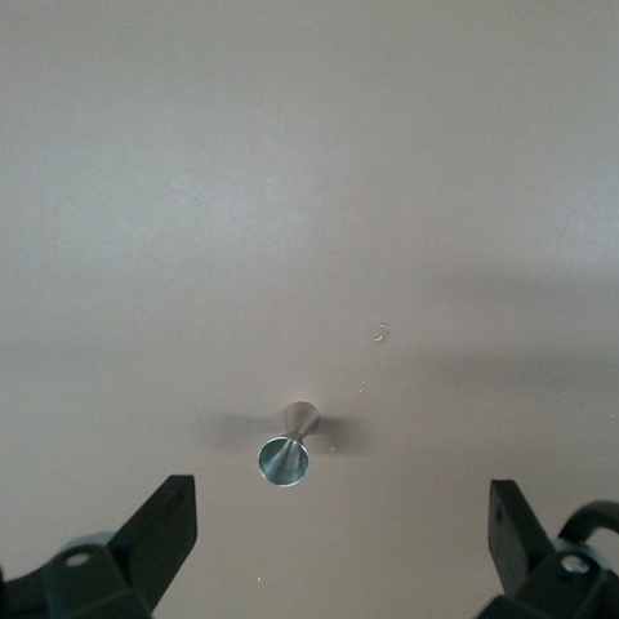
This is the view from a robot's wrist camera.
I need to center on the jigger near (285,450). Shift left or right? left
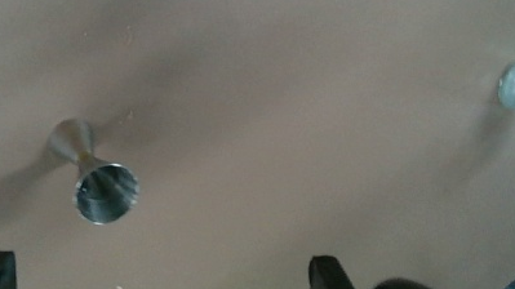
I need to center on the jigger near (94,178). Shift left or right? left
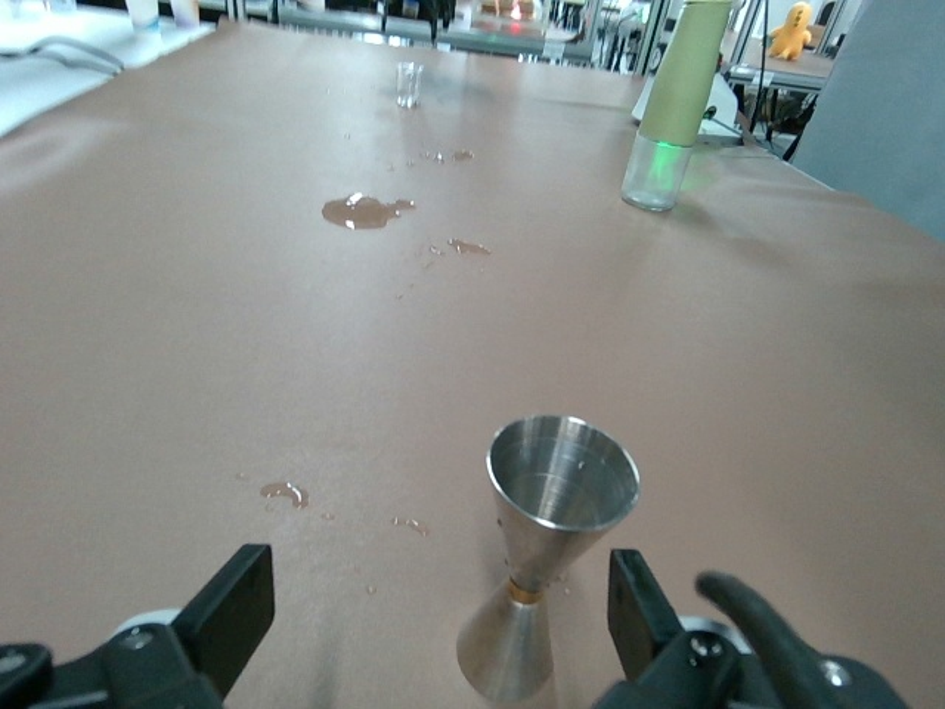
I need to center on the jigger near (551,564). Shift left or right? right
